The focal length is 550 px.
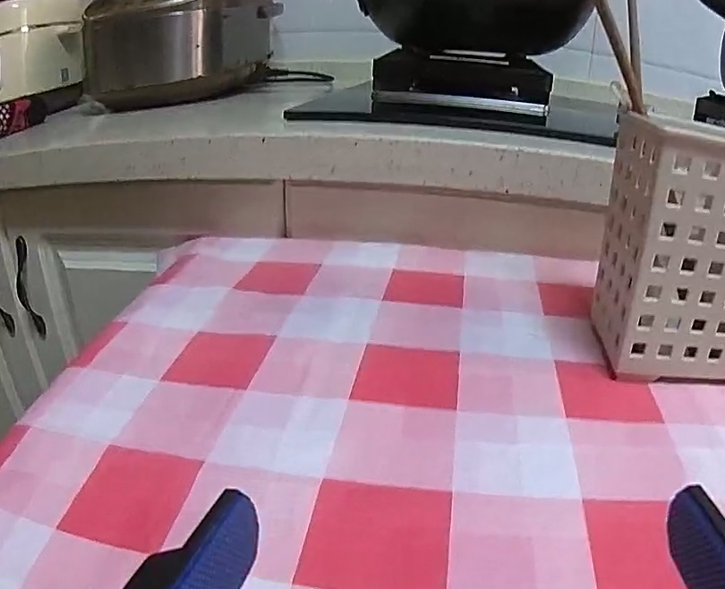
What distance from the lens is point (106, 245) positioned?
1.828ft

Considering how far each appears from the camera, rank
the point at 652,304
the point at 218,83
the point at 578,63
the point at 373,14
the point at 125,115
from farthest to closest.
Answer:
the point at 578,63, the point at 218,83, the point at 125,115, the point at 373,14, the point at 652,304

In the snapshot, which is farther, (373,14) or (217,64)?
(217,64)

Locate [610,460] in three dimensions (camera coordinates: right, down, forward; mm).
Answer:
(115, 77, 231)

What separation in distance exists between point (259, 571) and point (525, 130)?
16.85 inches

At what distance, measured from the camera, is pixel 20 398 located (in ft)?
2.304

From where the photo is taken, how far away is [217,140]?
1.493 ft

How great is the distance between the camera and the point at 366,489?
22.4cm

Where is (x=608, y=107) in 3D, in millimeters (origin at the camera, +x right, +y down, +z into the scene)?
(358, -292, 746)

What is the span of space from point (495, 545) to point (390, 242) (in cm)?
32.2

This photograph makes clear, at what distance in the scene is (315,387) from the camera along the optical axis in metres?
0.290

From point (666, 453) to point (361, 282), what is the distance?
0.247m

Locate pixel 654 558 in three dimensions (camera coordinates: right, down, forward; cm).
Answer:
(11.2, 10.3, 17.6)

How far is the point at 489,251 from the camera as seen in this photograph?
465mm

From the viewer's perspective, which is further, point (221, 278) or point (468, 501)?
point (221, 278)

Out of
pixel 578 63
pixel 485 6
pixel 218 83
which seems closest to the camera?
pixel 485 6

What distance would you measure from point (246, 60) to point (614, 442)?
744 mm

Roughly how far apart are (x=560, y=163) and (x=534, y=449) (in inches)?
9.89

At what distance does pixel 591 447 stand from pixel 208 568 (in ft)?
0.667

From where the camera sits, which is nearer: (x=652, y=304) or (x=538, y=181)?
(x=652, y=304)

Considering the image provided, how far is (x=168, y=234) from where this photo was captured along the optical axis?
53.0 cm

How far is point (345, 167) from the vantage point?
44.4cm

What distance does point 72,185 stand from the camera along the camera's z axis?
0.521 m
